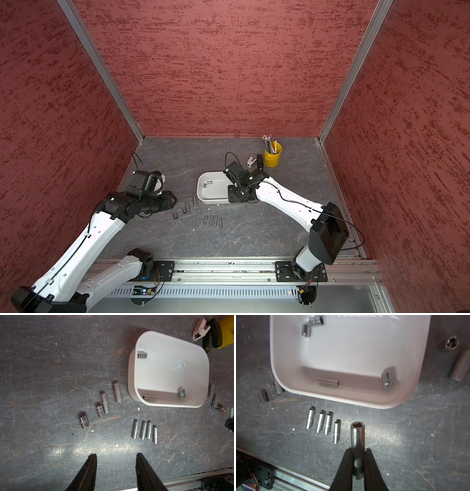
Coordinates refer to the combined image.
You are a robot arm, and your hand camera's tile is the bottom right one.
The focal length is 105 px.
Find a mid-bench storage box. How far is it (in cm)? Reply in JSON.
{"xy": [272, 357], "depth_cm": 18.5}
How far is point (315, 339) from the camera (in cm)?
22.9
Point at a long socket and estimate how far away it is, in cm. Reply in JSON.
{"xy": [356, 433], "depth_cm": 8.6}
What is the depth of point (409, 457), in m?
0.22
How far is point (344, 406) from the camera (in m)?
0.24
